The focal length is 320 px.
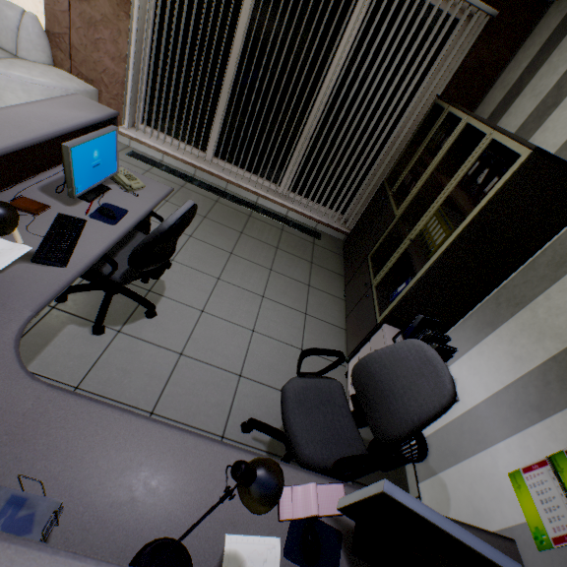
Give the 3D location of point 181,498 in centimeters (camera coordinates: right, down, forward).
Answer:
(-38, 81, 120)

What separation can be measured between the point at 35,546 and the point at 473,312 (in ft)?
9.05

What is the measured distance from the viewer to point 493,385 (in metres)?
2.10

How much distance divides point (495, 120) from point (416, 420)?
127 inches

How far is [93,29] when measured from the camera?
3.75 m

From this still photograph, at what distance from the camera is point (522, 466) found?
5.75ft

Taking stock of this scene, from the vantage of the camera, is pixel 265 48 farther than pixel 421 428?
Yes

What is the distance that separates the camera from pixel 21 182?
6.71ft

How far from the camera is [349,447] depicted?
1.82 meters

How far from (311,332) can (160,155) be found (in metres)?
3.44

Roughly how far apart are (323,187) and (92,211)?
10.1ft

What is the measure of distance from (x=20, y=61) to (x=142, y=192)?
3048mm

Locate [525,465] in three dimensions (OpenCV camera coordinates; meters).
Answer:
(1.30, 0.98, 1.72)

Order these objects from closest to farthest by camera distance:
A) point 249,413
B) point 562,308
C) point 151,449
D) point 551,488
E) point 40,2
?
point 151,449 → point 551,488 → point 562,308 → point 249,413 → point 40,2

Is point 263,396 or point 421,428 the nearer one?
point 421,428

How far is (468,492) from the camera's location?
1990 mm

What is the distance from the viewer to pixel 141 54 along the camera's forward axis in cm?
395

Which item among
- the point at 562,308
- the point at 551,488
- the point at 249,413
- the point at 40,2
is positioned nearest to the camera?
the point at 551,488

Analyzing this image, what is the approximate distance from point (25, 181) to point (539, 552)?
11.7 feet

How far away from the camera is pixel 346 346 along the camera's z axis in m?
3.15

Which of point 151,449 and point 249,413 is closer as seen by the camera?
point 151,449

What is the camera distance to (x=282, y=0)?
11.5 feet

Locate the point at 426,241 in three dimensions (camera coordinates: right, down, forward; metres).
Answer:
(1.32, -0.39, 2.90)
